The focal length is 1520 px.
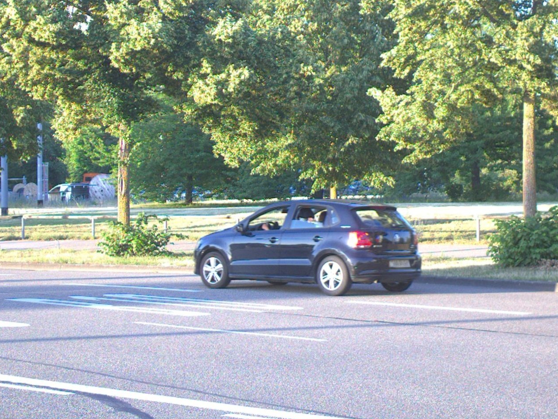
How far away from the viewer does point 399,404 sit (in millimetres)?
10942

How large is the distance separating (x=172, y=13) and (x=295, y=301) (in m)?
12.5

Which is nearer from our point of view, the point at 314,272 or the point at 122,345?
the point at 122,345

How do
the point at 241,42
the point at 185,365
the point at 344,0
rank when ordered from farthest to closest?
1. the point at 344,0
2. the point at 241,42
3. the point at 185,365

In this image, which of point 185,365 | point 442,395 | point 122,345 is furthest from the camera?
point 122,345

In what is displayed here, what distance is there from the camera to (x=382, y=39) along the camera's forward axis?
38.7 meters

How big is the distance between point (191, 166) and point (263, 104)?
44592 mm

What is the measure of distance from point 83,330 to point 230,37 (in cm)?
1610

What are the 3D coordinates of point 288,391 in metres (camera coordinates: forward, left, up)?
(11.57, -0.07, -1.37)

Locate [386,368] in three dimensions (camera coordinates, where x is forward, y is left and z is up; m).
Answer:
(13.13, -0.93, -1.36)

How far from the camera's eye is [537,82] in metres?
26.5

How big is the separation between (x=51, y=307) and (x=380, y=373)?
809cm

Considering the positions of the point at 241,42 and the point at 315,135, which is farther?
the point at 315,135

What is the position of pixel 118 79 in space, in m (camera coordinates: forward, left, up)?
(33.29, 3.54, 2.85)

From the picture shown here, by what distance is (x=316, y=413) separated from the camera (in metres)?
10.5

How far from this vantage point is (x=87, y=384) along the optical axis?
1194 centimetres

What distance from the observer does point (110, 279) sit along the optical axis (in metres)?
26.3

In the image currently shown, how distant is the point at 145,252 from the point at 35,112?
41.3 ft

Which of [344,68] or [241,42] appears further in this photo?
[344,68]

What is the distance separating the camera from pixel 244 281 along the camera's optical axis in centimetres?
2363

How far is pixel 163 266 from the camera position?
29931mm

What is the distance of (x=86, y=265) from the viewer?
1222 inches

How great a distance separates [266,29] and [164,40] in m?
7.91
